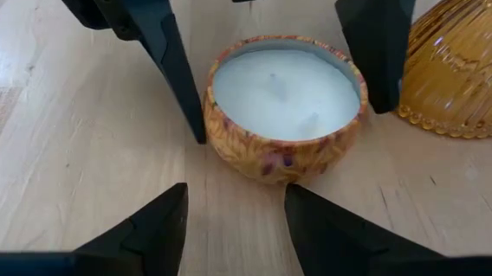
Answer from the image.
The gap from the gripper tips to the amber-gold ribbed holder seen at (453, 67) is around 11.2 cm.
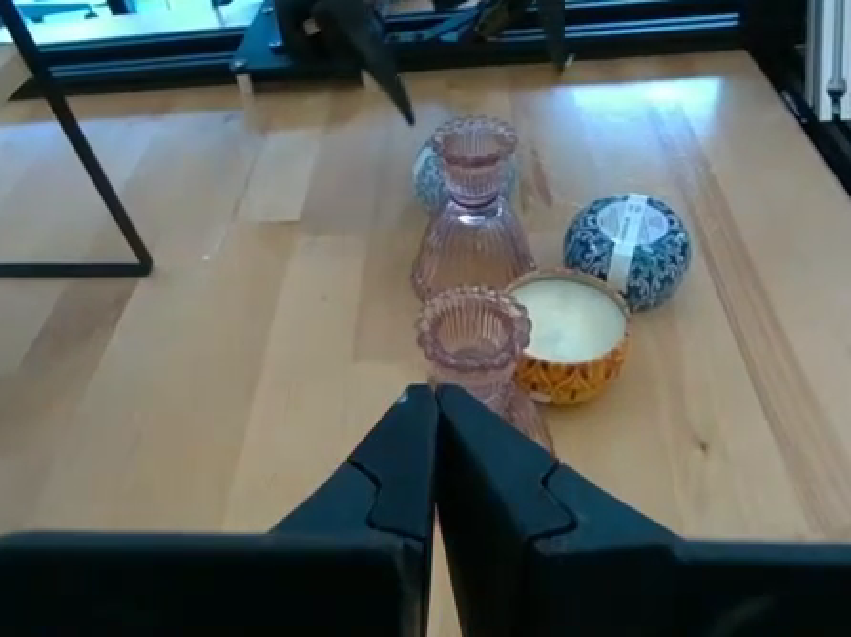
The gap from the gripper tips to the candle bowl seen at (569, 338) is around 17.9 cm.
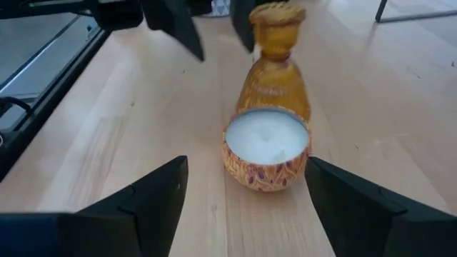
The gap from the gripper tips to the amber holder seen at (275, 68) is around 9.1 cm.
